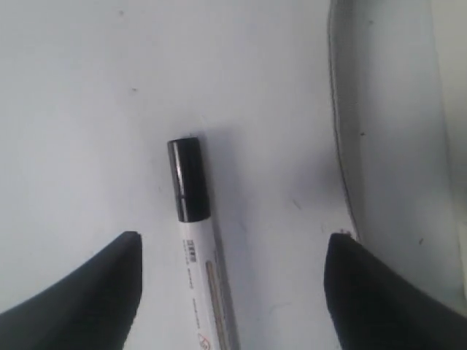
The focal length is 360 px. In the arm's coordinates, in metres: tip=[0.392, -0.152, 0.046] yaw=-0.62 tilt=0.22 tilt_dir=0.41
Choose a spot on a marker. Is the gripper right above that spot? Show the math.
Marker: pixel (198, 240)
Spot straight below the gripper: (224, 211)
Offset right in the image: about -0.012 m
Offset up in the image: about -0.010 m
Image right, in the arm's axes = (cos(yaw), sin(yaw)) = (cos(-0.62), sin(-0.62)) = (0.814, -0.581)
Image up, in the arm's axes = (-sin(yaw), cos(yaw)) = (0.581, 0.814)
Move = offset right * image right + offset up * image up = -0.012 * (0.814, -0.581) + (-0.010) * (0.581, 0.814) = (-0.016, -0.001) m
Target = tip + move = (0.392, -0.152) + (-0.016, -0.001) = (0.376, -0.153) m
Distance to move = sqrt((-0.016)^2 + (-0.001)^2) = 0.016 m
Lined up (within 0.02 m)? 0.016 < 0.02, so yes
